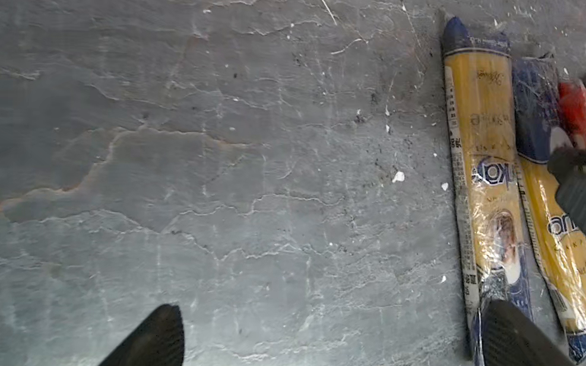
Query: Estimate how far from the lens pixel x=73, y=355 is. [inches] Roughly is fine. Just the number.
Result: 9
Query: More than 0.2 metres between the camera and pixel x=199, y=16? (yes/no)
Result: Yes.
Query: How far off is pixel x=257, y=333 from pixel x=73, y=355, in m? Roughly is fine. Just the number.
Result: 0.10
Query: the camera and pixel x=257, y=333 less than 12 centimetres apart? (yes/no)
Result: No.
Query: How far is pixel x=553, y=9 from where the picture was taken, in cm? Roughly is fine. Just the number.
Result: 43
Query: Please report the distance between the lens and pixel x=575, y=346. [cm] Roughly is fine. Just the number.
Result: 38
